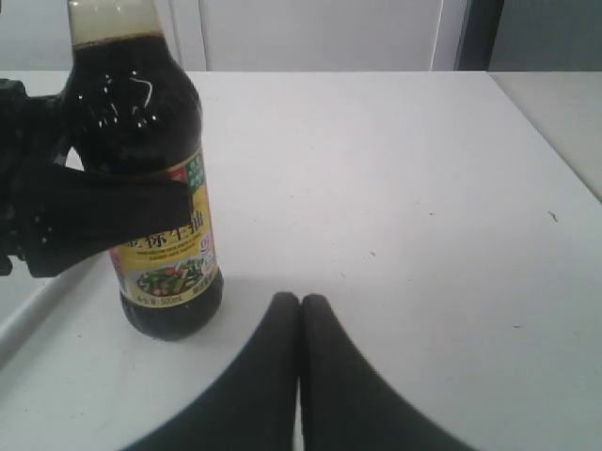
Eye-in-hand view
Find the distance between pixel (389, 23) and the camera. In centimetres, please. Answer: Approximately 104.5 centimetres
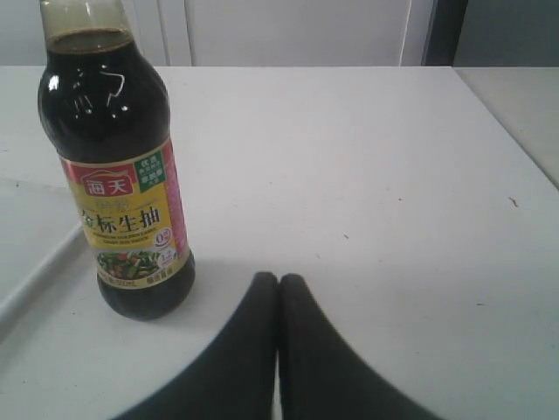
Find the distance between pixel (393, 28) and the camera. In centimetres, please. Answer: Approximately 105.6 centimetres
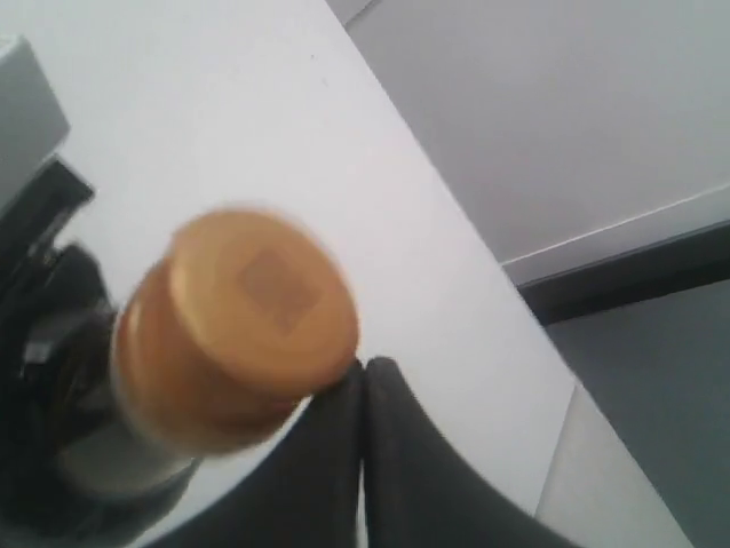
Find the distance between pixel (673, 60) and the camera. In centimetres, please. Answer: Approximately 76.3 centimetres
